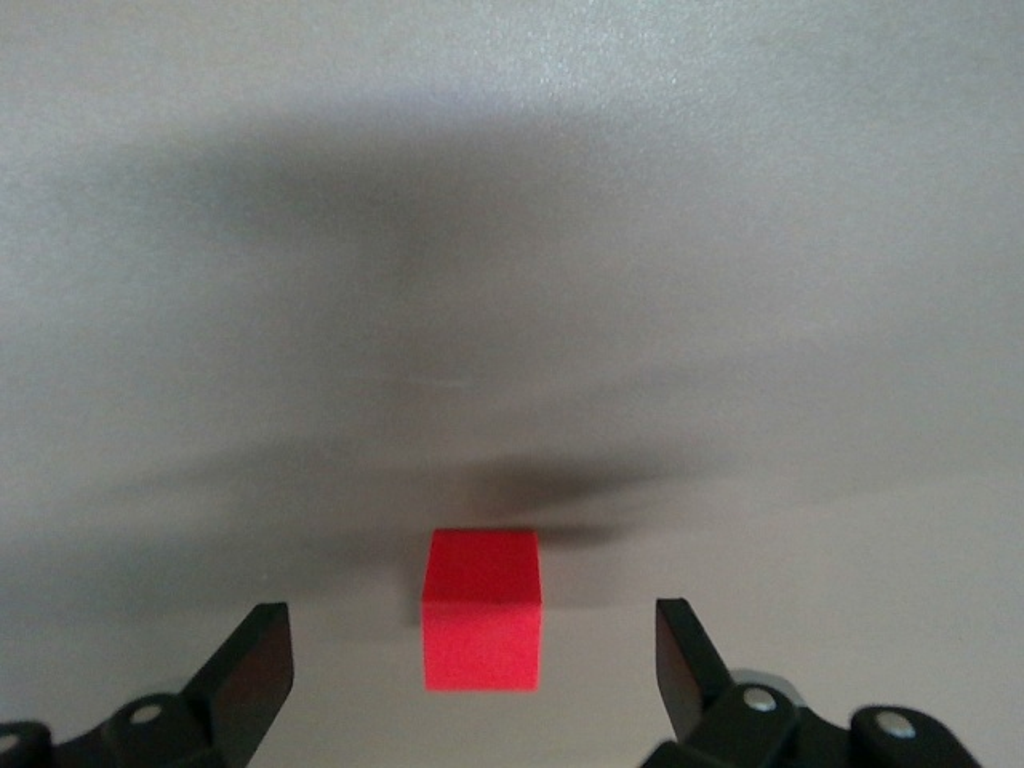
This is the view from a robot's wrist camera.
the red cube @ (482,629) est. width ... 3.4 centimeters
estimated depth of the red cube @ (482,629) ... 17.9 centimeters
